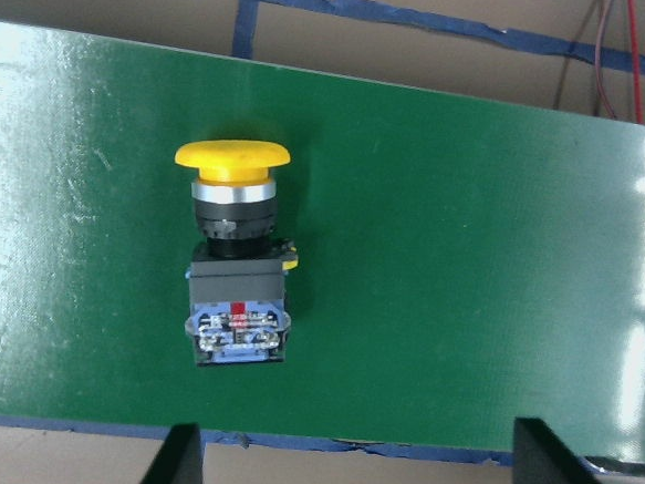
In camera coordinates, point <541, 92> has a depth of 27.2cm.
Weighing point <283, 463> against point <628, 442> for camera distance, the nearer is point <628, 442>.
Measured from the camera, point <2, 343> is 19.8cm away.
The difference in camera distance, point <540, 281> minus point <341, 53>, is -3.7cm.
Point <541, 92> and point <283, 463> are 25.2cm apart.
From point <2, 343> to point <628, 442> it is 27.5cm.
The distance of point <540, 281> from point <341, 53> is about 14.3cm.
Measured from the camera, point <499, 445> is 23.2cm away.
